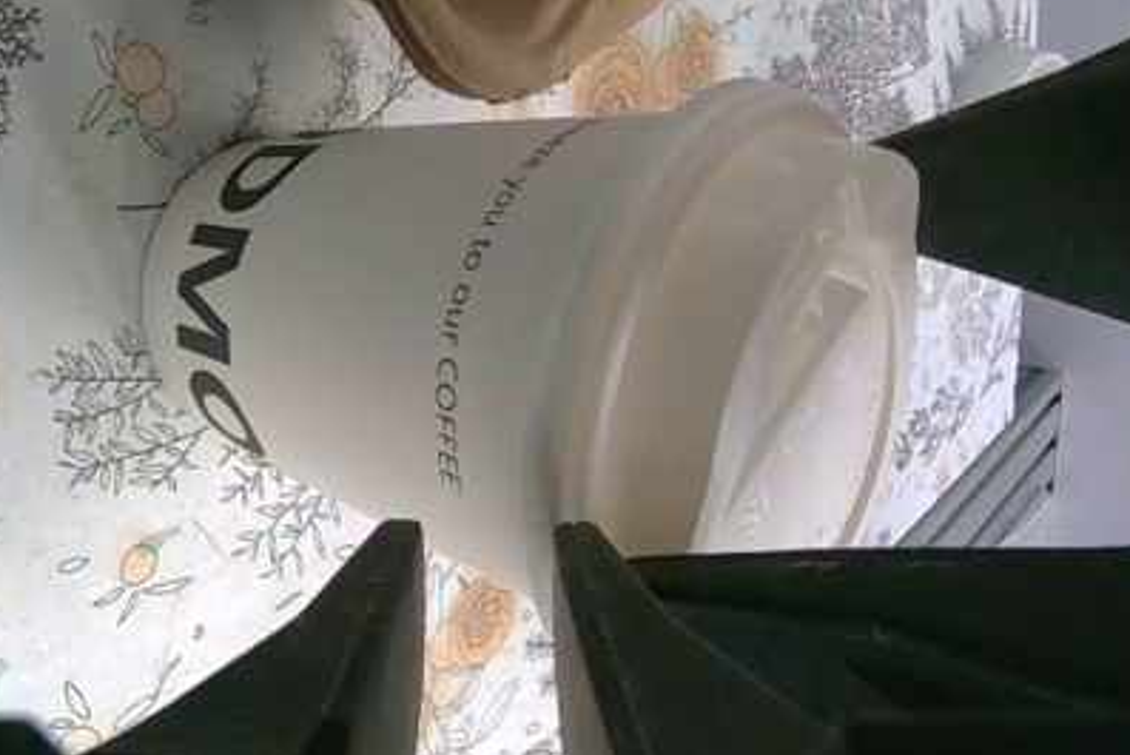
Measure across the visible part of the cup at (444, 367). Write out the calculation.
Physical span ≈ 12.8 cm
Opposite edges: (186, 401), (912, 308)
Span in the image = √((912 − 186)² + (401 − 308)²) = 732 px
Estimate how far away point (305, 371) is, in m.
0.191
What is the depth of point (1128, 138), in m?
0.178
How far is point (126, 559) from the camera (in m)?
0.237
